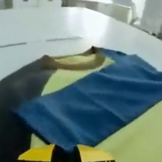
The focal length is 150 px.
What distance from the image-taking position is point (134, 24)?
9.956 ft

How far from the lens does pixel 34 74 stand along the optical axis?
230 millimetres

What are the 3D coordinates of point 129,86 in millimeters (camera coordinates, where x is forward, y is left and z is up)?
(231, -78, -8)

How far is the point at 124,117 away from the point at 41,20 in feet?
1.65

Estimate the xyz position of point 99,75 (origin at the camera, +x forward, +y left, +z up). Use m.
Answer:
(0.238, -0.029, 0.008)

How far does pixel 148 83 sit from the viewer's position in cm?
24.5

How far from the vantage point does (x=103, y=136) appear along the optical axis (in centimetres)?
15.5

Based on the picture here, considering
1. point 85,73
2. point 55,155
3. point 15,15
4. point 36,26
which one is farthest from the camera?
point 15,15

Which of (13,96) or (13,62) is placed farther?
(13,62)

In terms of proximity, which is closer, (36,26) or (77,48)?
(77,48)

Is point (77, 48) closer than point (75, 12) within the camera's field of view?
Yes

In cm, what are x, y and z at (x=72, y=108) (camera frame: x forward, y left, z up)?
(18.0, 1.0, -3.3)

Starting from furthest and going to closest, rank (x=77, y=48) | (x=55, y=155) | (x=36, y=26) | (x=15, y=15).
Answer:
1. (x=15, y=15)
2. (x=36, y=26)
3. (x=77, y=48)
4. (x=55, y=155)

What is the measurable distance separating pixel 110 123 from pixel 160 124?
0.256ft

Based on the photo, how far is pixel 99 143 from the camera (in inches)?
5.78

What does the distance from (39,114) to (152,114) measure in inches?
6.13

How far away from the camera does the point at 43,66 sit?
25.3 cm

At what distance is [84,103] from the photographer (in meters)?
0.19

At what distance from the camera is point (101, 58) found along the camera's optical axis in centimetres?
30.9

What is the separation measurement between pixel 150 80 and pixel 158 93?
3.5 centimetres

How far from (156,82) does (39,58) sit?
0.758 feet

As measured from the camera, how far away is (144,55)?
395 mm

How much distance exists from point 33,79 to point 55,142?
0.11 metres
